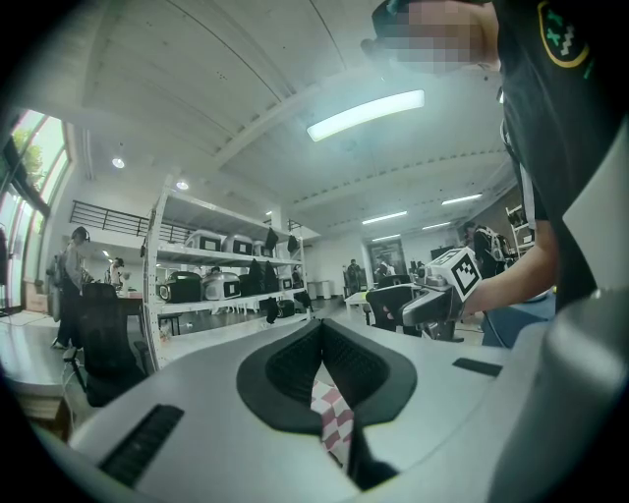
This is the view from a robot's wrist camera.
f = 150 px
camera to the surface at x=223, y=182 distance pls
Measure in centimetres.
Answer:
195.3 centimetres
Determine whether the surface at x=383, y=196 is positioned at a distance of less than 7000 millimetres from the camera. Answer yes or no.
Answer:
Yes
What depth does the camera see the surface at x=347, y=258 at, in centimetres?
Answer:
567.2 centimetres
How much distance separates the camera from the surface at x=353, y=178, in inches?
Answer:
105.3 inches
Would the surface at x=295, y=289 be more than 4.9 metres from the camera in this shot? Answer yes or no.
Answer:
No
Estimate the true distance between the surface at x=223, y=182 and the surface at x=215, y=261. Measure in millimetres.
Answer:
1275 millimetres
